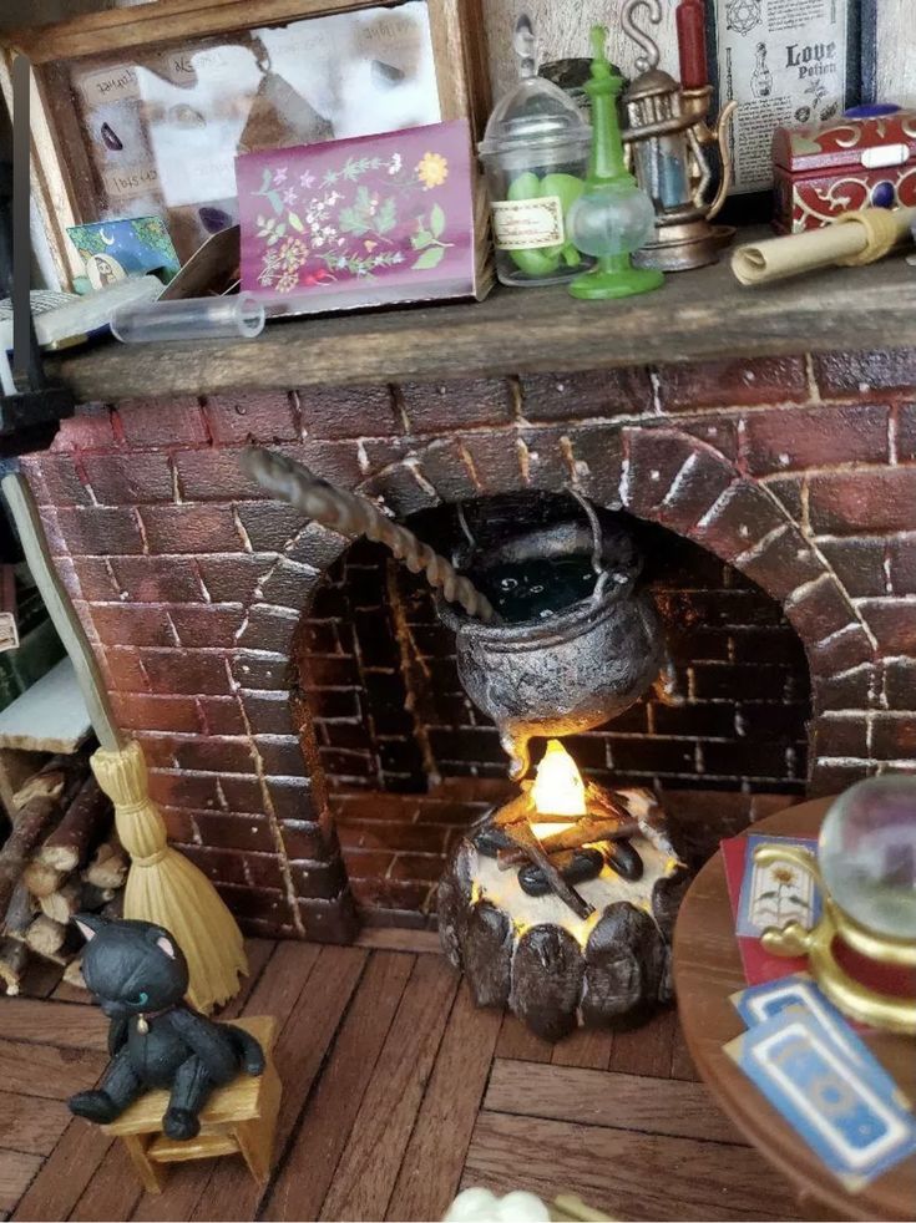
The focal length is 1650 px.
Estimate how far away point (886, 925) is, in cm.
14.9
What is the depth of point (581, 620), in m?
0.180
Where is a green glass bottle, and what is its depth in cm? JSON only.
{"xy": [611, 199], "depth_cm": 16.0}
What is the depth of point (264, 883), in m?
0.219
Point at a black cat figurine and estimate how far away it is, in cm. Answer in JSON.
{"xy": [153, 1028], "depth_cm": 18.2}
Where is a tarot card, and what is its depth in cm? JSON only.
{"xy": [798, 1003], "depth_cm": 15.5}
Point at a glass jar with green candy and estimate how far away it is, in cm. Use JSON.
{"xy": [534, 174], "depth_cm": 17.1}
